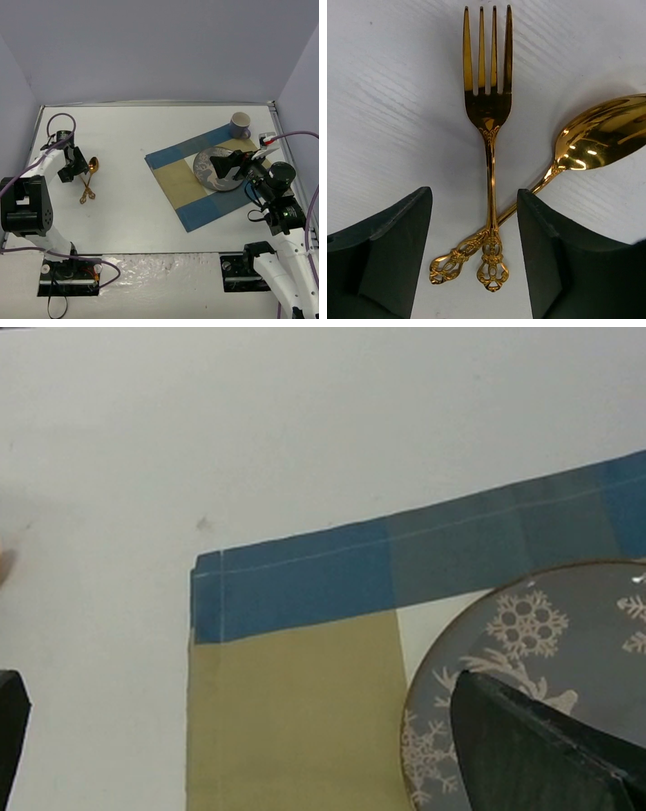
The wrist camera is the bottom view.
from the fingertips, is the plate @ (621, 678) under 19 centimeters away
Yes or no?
No.
